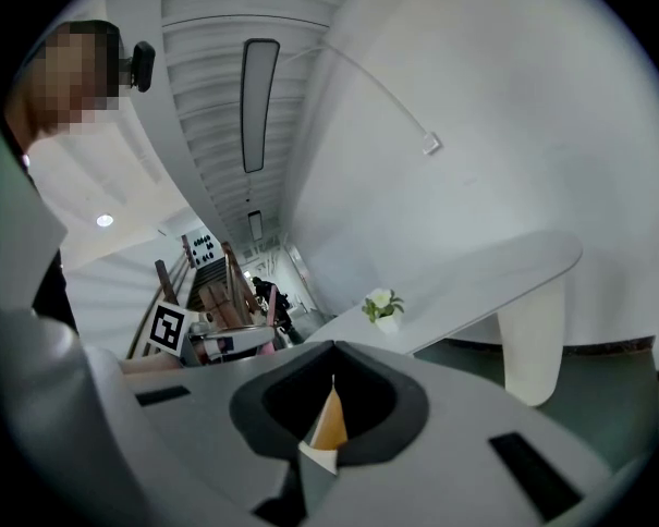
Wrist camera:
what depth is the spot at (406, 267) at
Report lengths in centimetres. 117.8 centimetres
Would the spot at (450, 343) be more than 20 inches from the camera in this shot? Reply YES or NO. YES
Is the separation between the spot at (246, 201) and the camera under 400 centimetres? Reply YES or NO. YES
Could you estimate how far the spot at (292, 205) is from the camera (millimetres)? 2565 millimetres
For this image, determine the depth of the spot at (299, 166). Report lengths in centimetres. 183.5 centimetres
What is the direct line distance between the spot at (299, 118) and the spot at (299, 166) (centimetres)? 56.5 centimetres
